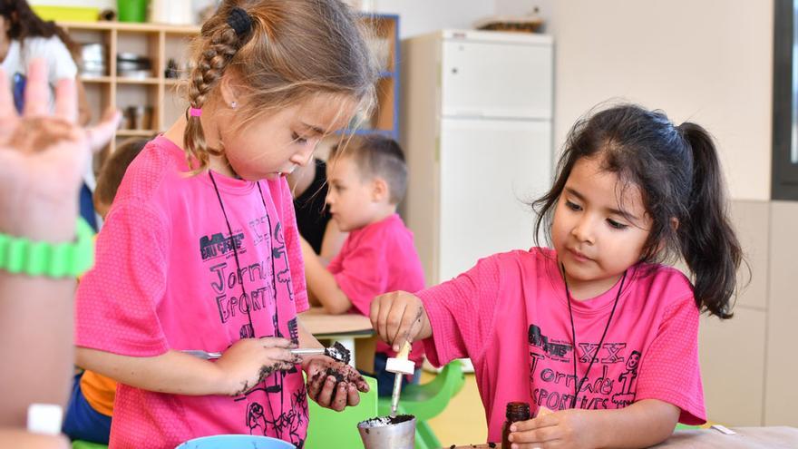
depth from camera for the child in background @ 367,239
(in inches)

I'd say 167.2 inches.

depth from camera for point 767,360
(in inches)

I'd say 200.2 inches.

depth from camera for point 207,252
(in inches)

I'd say 113.5 inches.

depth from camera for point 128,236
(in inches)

I'd say 109.7 inches.

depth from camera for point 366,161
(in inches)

I'd say 172.2 inches.

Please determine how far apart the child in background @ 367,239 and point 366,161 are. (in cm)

They're about 26.9 centimeters apart.

